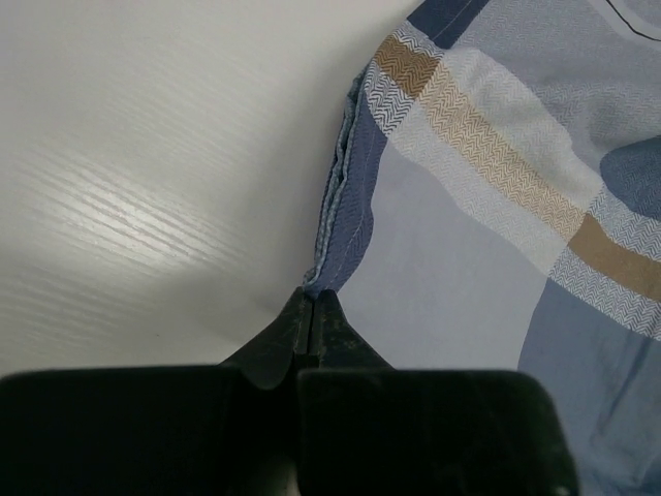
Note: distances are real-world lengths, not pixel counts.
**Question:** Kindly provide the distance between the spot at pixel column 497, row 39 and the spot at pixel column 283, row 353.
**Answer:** About 9.5 inches

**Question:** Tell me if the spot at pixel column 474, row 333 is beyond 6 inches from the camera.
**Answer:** Yes

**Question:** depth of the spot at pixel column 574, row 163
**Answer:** About 10.2 inches

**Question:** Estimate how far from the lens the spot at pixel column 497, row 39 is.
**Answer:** About 9.5 inches

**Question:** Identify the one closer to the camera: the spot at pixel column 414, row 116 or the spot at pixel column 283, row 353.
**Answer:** The spot at pixel column 283, row 353

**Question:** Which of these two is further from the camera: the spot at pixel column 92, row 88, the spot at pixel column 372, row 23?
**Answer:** The spot at pixel column 372, row 23

